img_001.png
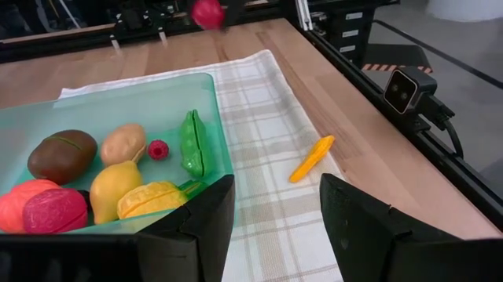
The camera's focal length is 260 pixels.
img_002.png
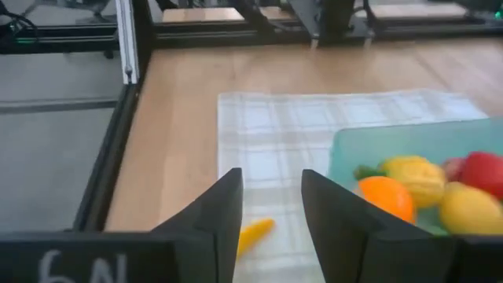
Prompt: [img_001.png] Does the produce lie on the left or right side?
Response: left

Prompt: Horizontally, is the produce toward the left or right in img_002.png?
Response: right

